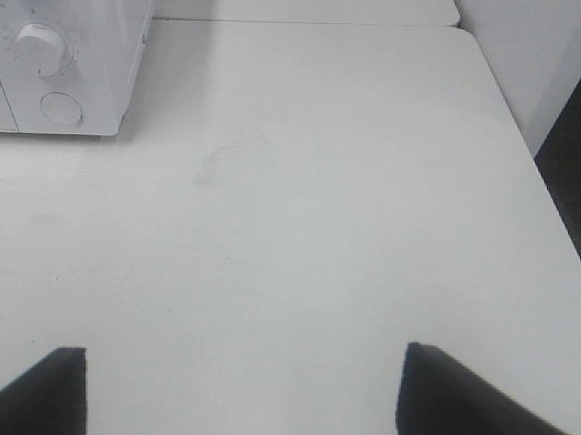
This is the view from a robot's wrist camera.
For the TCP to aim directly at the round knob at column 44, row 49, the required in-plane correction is 0.145m left and 0.059m up.
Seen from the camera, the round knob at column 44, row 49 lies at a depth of 0.423m.
